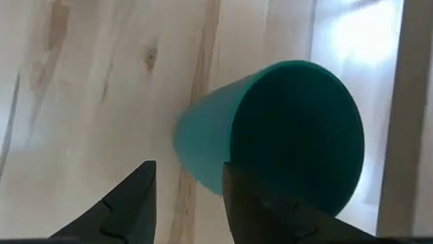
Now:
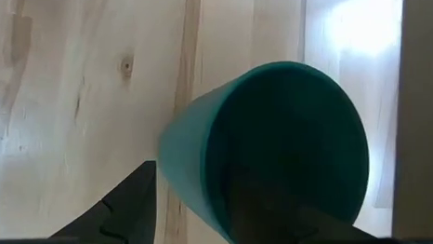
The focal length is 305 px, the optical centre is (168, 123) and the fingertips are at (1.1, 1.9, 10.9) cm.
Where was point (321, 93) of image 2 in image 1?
[329, 92]
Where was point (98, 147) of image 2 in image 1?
[120, 130]
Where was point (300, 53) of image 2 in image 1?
[307, 57]
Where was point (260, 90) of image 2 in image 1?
[275, 85]
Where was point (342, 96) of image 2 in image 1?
[346, 95]
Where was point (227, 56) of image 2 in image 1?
[241, 54]
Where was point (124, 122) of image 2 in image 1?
[144, 108]
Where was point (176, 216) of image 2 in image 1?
[186, 197]
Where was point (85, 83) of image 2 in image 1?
[112, 69]
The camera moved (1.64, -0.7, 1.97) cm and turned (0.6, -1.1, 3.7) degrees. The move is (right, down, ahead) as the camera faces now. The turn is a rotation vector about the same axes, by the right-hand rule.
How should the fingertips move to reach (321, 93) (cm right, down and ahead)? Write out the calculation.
In image 1: (329, 92)
Lens distortion: small
Without the rotation = (329, 92) rotated by (-0.6, 1.1, -3.7) degrees = (334, 84)
Shift in x = 334 − 321 = 13 px
Pixels from centre = 334 − 168 = 166 px
Depth = (focal length × move right − pixels from centre × move ahead) / shift = (305 × 1.64 − 166 × 1.97) / 13 = (500.2 − 327.02) / 13 = 173.18 / 13 = 13.3 cm
Right of the camera = (x − centre x) × depth / focal length = (321 − 168) × 13.3 / 305 = 6.7 cm
Down from the camera = (y − centre y) × depth / focal length = (93 − 123) × 13.3 / 305 = -1.3 cm
Offset = (right, down, depth) − fingertips = (6.7, -1.3, 13.3) − (1.1, 1.9, 10.9) = (5.6, -3.2, 2.4) cm
If I closed now, would that point be between the fingertips? no
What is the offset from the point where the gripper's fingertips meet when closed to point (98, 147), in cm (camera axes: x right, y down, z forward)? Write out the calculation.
In image 1: (120, 130)
Lens distortion: small
Without the rotation = (120, 130) rotated by (-0.6, 1.1, -3.7) degrees = (127, 136)
Shift in x = 127 − 98 = 29 px
Pixels from centre = 127 − 168 = -41 px
Depth = (focal length × move right − pixels from centre × move ahead) / shift = (305 × 1.64 − (-41) × 1.97) / 29 = (500.2 − (-80.77)) / 29 = 580.97 / 29 = 20.0 cm
Right of the camera = (x − centre x) × depth / focal length = (98 − 168) × 20.0 / 305 = -4.6 cm
Down from the camera = (y − centre y) × depth / focal length = (147 − 123) × 20.0 / 305 = 1.6 cm
Offset = (right, down, depth) − fingertips = (-4.6, 1.6, 20.0) − (1.1, 1.9, 10.9) = (-5.7, -0.3, 9.1) cm
If I closed now, would that point be between the fingertips? no
